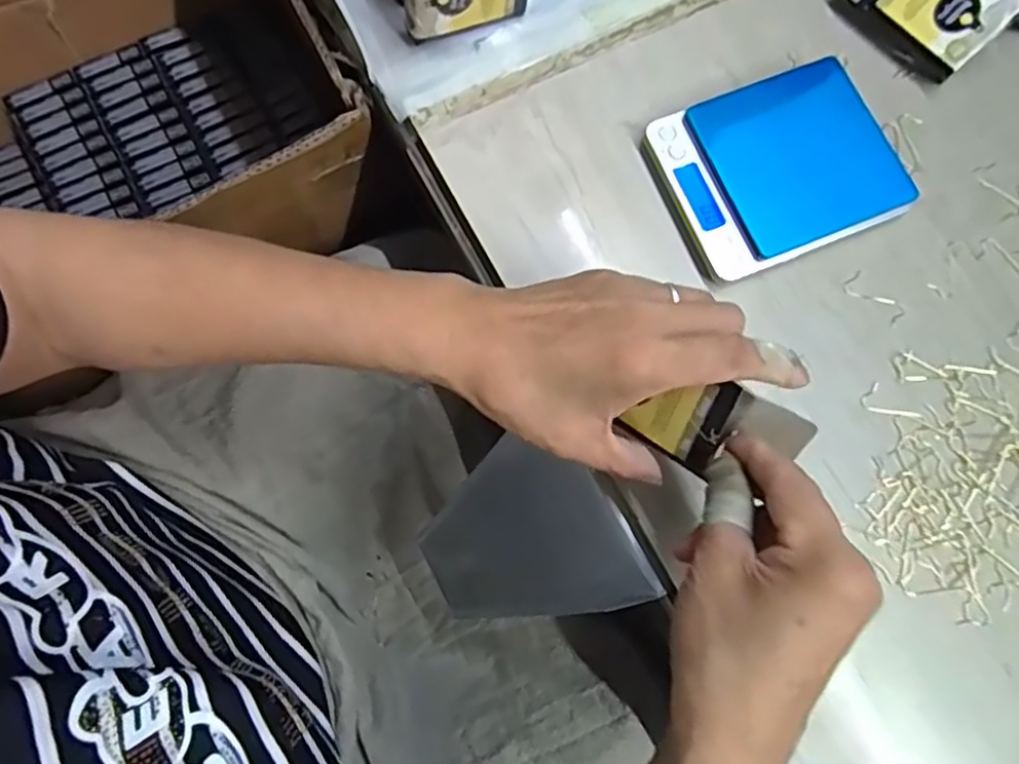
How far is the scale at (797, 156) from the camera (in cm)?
37.7
